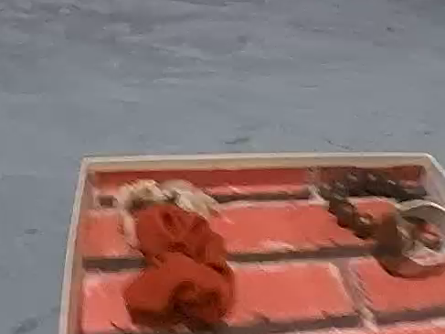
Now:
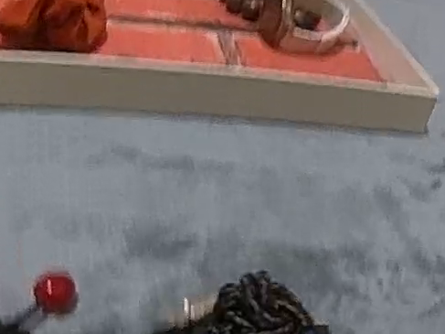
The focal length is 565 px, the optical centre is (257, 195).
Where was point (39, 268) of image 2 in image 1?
out of view
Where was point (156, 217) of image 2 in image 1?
out of view
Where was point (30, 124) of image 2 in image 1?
out of view
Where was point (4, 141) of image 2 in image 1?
out of view
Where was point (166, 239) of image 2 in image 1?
out of view
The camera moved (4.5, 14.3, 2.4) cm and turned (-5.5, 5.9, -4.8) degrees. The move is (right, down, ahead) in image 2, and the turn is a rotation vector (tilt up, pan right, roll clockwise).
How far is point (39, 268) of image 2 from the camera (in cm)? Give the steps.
Same point in image 1: out of view, so can't triangulate
Estimated depth ≈ 21.8 cm
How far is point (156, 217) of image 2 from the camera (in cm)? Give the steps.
Same point in image 1: out of view, so can't triangulate
Estimated depth ≈ 25.6 cm
